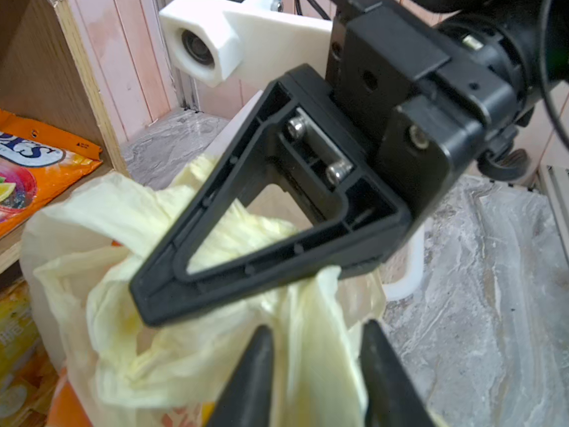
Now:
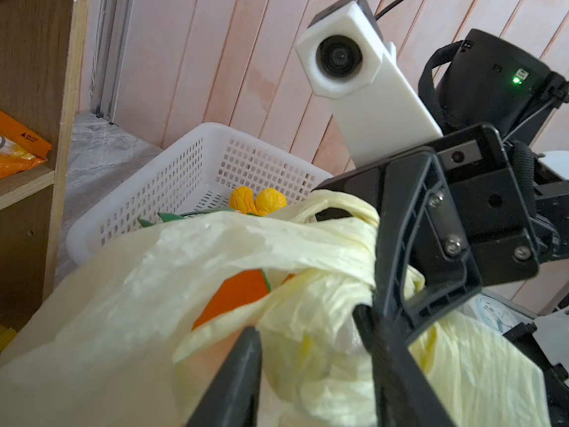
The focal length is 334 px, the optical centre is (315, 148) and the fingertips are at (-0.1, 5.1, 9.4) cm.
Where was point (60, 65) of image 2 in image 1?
[74, 72]
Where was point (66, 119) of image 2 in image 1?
[102, 120]
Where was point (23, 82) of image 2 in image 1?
[60, 98]
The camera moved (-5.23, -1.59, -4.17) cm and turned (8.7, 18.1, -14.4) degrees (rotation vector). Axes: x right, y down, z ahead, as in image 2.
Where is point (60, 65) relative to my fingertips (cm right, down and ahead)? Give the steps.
Same point in image 1: (74, 72)
Lens distortion: small
With the camera's turn undone = (74, 72) rotated by (-8.7, -18.1, 14.4) degrees = (-90, 18)
Disparity in x = -90 - 60 = -150 px
Pixels from centre = -90 - 315 = -405 px
Depth = (focal length × move right - pixels from centre × move ahead) / disparity = (334 × (-5.23) - (-405) × (-4.17)) / (-150) = (-1746.82 - 1688.85) / (-150) = -3435.67 / (-150) = 22.9 cm
Right of the camera ≈ -17.5 cm
Down from the camera ≈ -5.3 cm
Offset = (right, down, depth) - fingertips = (-17.5, -5.3, 22.9) - (-0.1, 5.1, 9.4) = (-17.4, -10.4, 13.5) cm
Would closing now pinch that exact spot? no
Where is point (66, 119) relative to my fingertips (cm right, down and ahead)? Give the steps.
Same point in image 1: (102, 120)
Lens distortion: small
With the camera's turn undone = (102, 120) rotated by (-8.7, -18.1, 14.4) degrees = (-71, 86)
Disparity in x = -71 - 66 = -137 px
Pixels from centre = -71 - 315 = -386 px
Depth = (focal length × move right - pixels from centre × move ahead) / disparity = (334 × (-5.23) - (-386) × (-4.17)) / (-137) = (-1746.82 - 1609.62) / (-137) = -3356.44 / (-137) = 24.5 cm
Right of the camera = (x - centre x) × depth / focal length = (66 - 315) × 24.5 / 334 = -18.3 cm
Down from the camera = (y - centre y) × depth / focal length = (119 - 148) × 24.5 / 334 = -2.1 cm
Offset = (right, down, depth) - fingertips = (-18.3, -2.1, 24.5) - (-0.1, 5.1, 9.4) = (-18.2, -7.2, 15.1) cm
Would closing now pinch that exact spot? no
